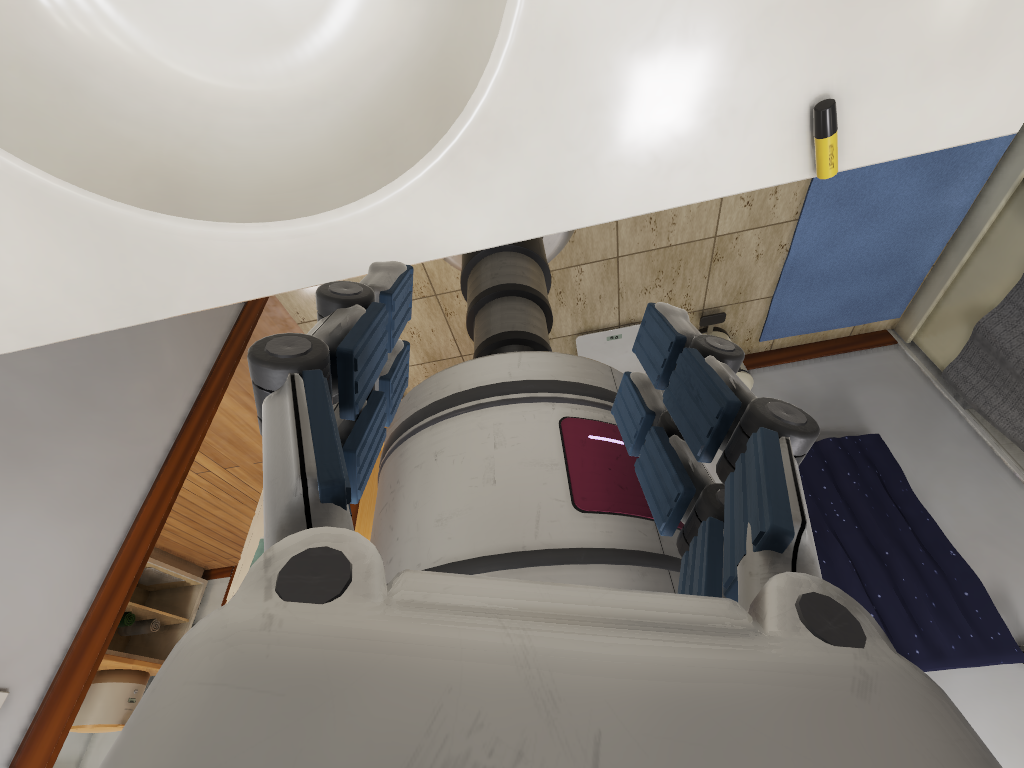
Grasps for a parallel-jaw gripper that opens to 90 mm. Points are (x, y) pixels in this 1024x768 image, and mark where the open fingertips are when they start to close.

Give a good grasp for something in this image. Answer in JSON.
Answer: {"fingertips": [[797, 149], [844, 127]]}

